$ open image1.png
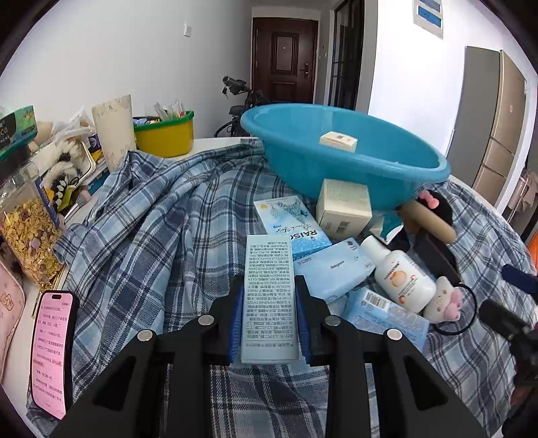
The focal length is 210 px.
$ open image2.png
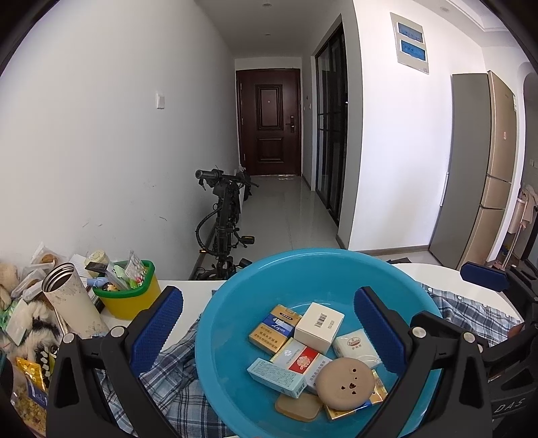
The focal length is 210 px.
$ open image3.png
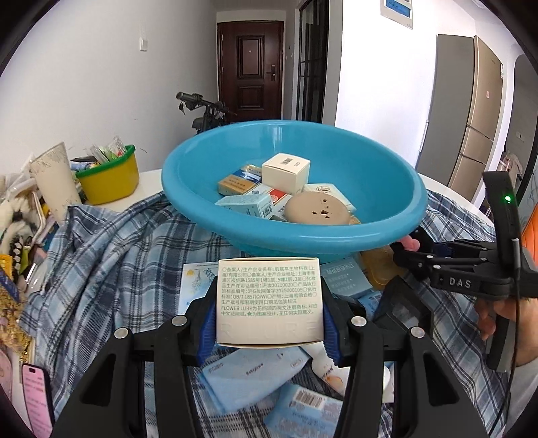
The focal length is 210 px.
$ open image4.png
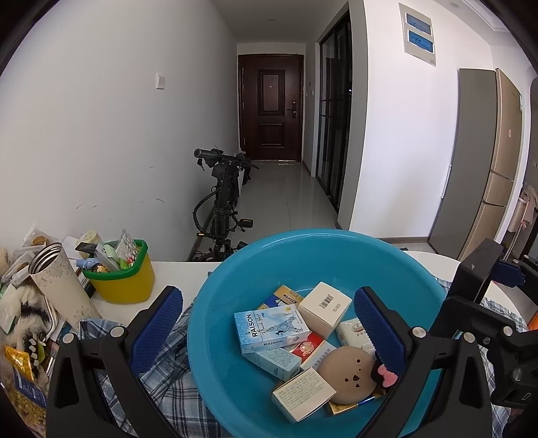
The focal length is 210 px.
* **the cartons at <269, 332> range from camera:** 23 centimeters
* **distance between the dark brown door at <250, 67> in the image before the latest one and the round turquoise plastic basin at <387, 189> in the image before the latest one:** 400 centimeters
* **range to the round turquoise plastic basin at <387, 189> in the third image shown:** 28 centimeters
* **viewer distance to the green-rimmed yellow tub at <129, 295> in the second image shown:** 29 centimeters
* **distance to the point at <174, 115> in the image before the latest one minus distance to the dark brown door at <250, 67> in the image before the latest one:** -158 centimeters
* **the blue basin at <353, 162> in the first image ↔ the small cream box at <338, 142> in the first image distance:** 18 centimeters
